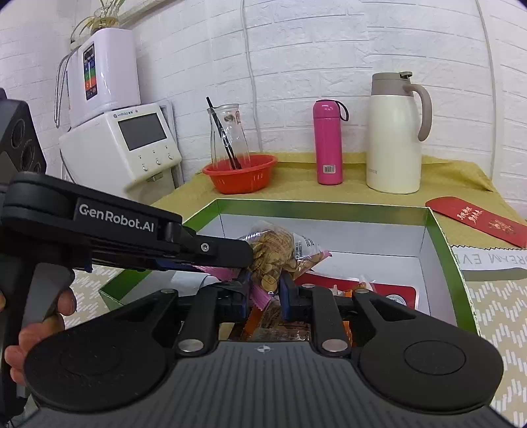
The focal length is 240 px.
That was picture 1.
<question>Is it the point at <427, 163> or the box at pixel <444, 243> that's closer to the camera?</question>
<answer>the box at pixel <444, 243></answer>
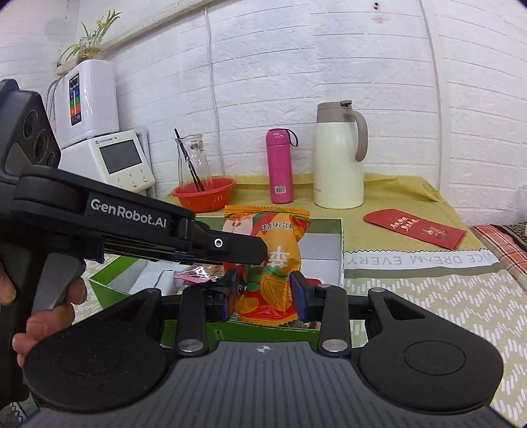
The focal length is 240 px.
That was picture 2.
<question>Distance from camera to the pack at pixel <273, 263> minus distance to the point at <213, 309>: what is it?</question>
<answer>5.9cm</answer>
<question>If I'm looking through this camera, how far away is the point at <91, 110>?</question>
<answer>59.5cm</answer>
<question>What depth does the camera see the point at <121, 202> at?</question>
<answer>7.6cm</answer>
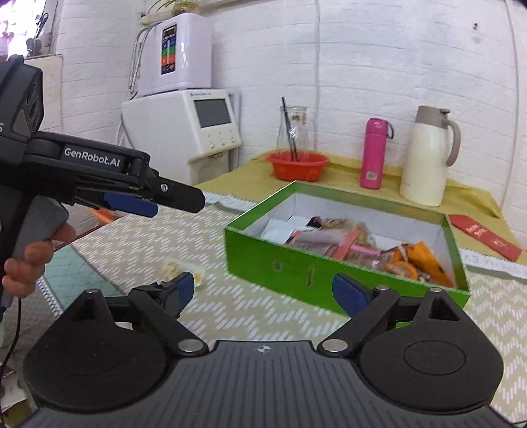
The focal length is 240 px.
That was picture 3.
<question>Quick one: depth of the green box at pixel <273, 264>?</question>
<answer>26.0cm</answer>
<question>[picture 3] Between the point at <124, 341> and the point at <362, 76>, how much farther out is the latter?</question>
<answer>55.6cm</answer>
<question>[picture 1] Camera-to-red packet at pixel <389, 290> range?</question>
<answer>19.9cm</answer>
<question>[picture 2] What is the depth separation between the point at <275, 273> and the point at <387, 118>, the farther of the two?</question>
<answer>43.0cm</answer>
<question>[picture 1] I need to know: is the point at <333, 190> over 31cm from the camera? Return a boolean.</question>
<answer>true</answer>
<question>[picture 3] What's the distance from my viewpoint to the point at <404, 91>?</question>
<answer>56.3cm</answer>
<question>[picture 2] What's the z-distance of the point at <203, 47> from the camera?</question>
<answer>63.2cm</answer>
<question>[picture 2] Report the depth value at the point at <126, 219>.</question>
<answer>7.7cm</answer>
